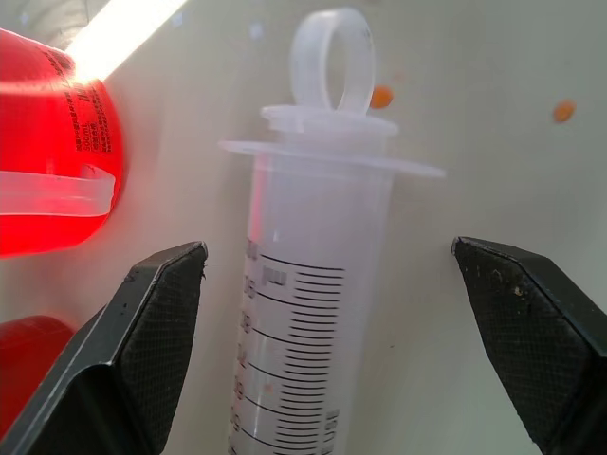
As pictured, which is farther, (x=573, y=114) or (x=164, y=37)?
(x=164, y=37)

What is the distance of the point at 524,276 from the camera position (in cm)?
7.1

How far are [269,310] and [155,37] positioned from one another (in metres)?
0.112

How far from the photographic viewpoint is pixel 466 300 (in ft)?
0.322

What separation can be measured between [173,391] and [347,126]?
0.231ft

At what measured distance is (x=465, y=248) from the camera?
97 mm

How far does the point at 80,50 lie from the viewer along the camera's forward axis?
0.152 m

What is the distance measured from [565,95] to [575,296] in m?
0.059

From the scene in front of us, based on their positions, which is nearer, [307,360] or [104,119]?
[307,360]

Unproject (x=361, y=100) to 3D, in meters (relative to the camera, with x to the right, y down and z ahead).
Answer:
(0.017, -0.034, 0.099)

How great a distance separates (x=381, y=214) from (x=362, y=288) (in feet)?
0.060

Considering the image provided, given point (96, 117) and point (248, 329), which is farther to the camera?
point (96, 117)

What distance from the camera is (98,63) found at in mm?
148

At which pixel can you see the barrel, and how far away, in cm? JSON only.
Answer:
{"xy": [313, 283], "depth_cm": 8.4}

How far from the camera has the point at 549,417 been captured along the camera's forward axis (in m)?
0.065

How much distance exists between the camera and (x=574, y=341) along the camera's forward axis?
0.194ft

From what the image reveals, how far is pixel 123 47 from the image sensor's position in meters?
0.142

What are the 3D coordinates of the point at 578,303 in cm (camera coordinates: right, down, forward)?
(4.8, 1.3, 6.3)
